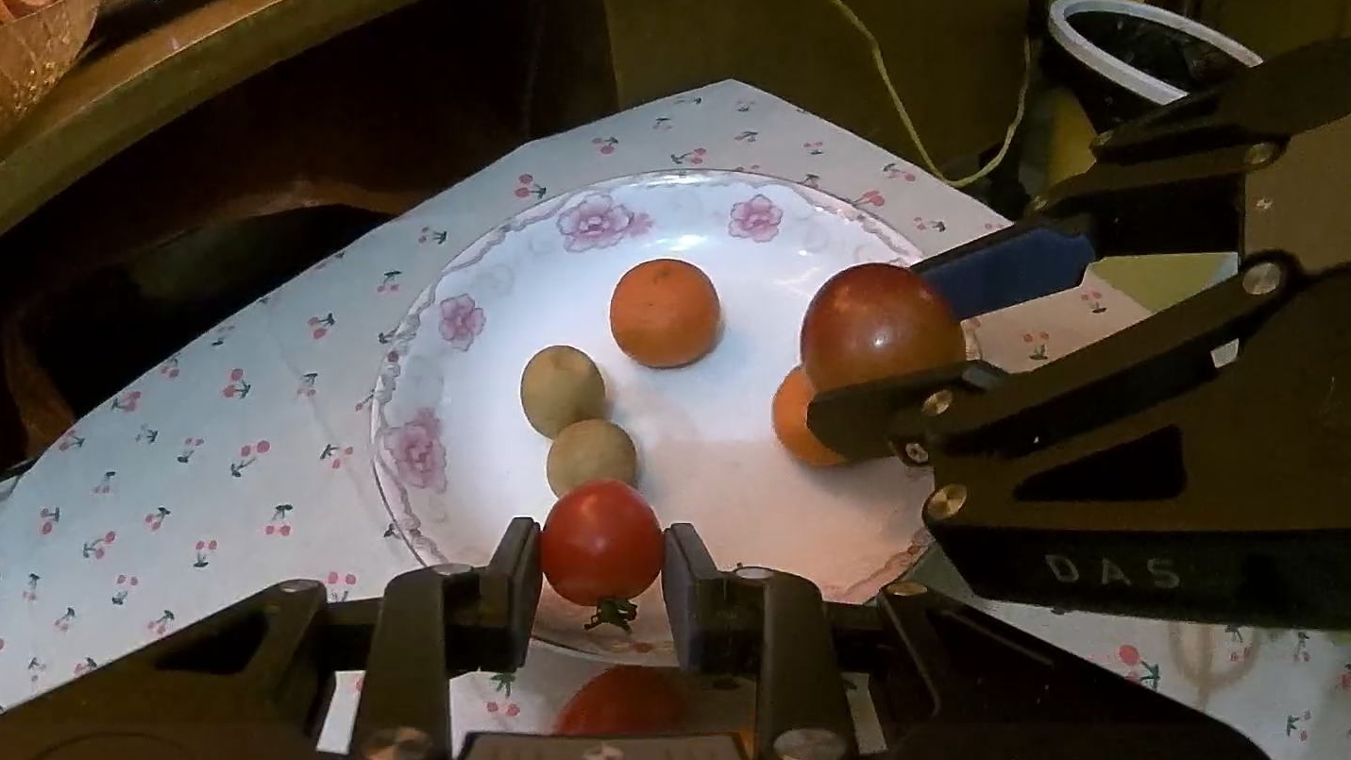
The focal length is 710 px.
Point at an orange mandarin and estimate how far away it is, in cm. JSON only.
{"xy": [665, 314], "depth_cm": 21.2}
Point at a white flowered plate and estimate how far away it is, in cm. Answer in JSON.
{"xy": [719, 475], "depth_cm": 20.1}
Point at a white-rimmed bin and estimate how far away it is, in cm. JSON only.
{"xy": [1154, 41], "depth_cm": 46.8}
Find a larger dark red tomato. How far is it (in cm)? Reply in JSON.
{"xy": [880, 324], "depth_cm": 14.7}
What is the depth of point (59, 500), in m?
0.236
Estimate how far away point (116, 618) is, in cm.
19.8
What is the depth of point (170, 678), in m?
0.060
